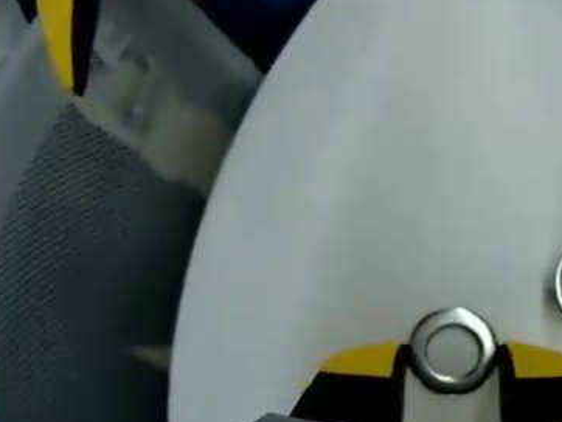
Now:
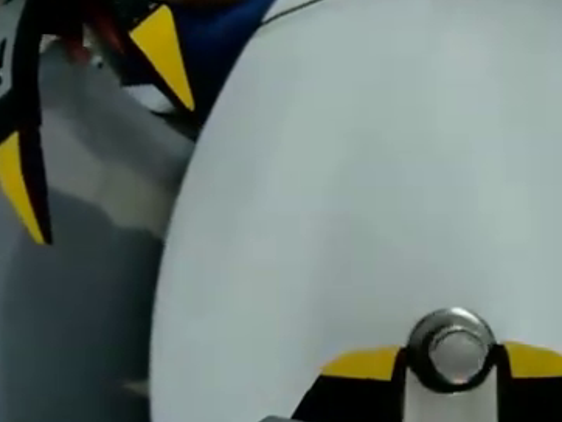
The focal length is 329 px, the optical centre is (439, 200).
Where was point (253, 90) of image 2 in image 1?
[336, 24]
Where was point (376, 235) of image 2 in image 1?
[492, 160]
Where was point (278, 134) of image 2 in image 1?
[370, 61]
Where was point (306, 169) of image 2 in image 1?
[406, 93]
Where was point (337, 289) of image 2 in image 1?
[449, 215]
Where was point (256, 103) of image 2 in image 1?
[341, 34]
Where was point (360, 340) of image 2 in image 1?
[477, 274]
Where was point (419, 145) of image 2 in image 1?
[529, 82]
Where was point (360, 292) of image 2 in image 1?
[477, 219]
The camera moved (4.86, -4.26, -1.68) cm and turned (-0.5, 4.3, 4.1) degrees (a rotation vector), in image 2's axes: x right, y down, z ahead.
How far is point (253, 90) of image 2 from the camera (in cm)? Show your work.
In image 1: (336, 24)
Lens distortion: too large to triangulate
Depth ≈ 23.4 cm
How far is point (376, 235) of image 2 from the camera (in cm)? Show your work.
In image 1: (492, 160)
Lens distortion: small
Corrected for the turn = (492, 160) rotated by (0.5, -4.3, -4.1) degrees = (464, 155)
Disparity in x = 464 − 376 = 88 px
Pixels from centre = 464 − 439 = 25 px
Depth = (focal length × move right − pixels from centre × move ahead) / disparity = (329 × 4.86 − 25 × (-1.68)) / 88 = (1598.94 − (-42)) / 88 = 1640.94 / 88 = 18.6 cm
